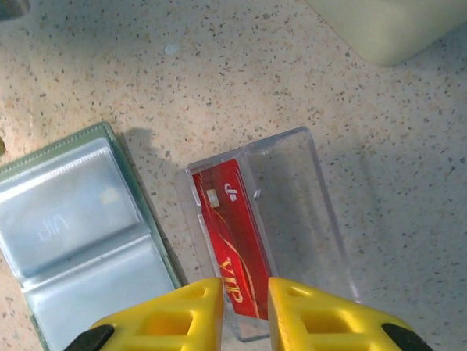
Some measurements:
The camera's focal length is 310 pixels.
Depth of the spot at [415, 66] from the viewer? I'd say 0.210 m.
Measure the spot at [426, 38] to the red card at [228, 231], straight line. Close to 0.158 m.
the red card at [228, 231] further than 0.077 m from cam Yes.
